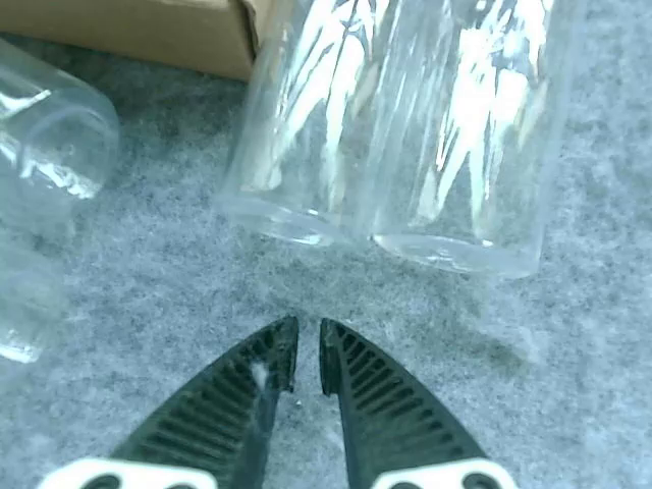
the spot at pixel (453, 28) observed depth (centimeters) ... 15
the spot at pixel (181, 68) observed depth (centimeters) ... 15
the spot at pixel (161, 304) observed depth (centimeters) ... 14
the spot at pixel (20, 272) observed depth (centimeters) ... 14
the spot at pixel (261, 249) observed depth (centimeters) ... 14
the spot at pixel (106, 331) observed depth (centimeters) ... 14
